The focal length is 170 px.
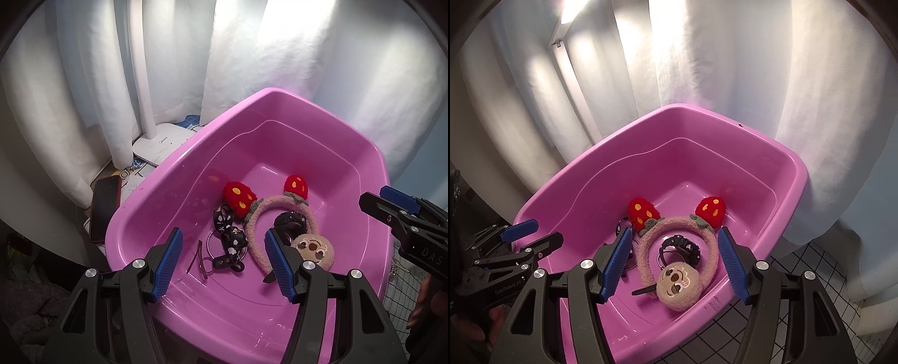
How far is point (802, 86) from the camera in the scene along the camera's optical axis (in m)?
0.11

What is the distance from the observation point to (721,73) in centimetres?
20.1

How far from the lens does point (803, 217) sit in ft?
0.59

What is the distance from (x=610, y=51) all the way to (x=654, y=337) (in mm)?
536

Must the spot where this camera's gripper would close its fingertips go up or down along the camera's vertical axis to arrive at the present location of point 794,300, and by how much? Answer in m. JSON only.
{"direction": "down", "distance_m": 0.017}

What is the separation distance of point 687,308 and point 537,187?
476 mm

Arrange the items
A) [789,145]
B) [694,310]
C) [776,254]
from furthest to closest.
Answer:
[776,254] → [789,145] → [694,310]

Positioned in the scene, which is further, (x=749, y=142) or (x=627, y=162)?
(x=627, y=162)

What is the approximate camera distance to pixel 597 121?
0.42 metres

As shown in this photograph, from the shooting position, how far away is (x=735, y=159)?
0.25 m

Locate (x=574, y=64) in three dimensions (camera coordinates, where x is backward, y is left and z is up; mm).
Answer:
(-273, 241, 301)

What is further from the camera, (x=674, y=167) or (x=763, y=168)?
(x=674, y=167)

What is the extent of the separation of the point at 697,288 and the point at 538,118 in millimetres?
516

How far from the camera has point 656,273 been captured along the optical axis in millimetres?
286

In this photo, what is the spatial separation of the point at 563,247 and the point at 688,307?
9.28 inches

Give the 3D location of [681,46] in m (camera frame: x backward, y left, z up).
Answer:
(-0.173, -0.009, 0.195)

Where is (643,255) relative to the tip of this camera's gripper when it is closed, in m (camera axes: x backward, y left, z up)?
(-0.162, 0.057, -0.080)

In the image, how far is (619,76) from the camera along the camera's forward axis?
1.231 ft

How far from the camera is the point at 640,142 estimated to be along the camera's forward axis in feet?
0.90

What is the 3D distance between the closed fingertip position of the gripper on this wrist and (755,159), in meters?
0.16

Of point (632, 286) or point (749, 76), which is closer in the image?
point (749, 76)

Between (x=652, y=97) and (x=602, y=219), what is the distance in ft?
0.99

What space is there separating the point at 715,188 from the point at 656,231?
14.1 centimetres

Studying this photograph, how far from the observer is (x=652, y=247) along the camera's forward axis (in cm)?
31.5

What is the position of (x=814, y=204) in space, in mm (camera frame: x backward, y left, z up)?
(-156, -165, -15)

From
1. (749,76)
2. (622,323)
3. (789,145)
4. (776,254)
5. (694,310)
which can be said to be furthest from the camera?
(776,254)

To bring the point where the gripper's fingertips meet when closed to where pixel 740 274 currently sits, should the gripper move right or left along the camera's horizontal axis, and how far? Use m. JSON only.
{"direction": "right", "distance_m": 0.032}
